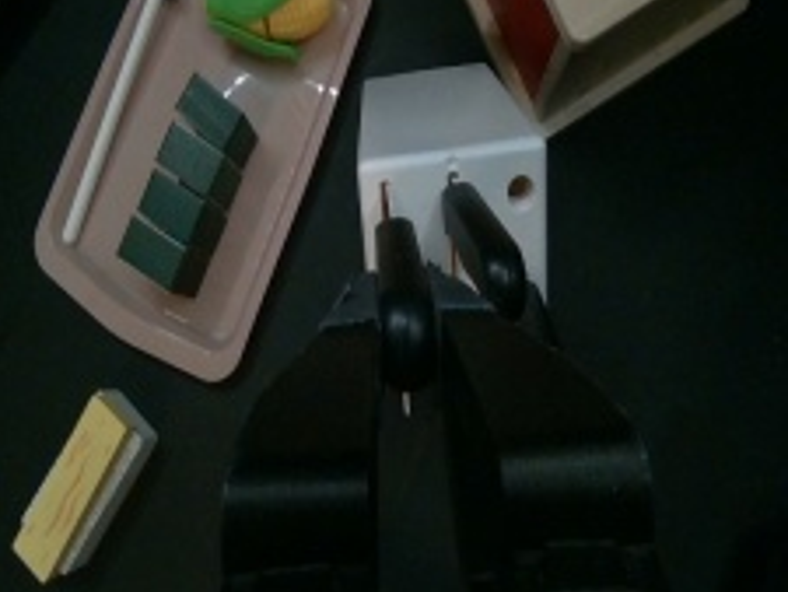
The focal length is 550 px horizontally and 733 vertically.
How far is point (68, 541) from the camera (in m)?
0.301
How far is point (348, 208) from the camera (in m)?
0.343
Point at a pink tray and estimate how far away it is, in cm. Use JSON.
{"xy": [204, 334], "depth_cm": 33.6}
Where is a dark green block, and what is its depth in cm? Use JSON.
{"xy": [204, 110], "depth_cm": 31.8}
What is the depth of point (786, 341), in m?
0.313
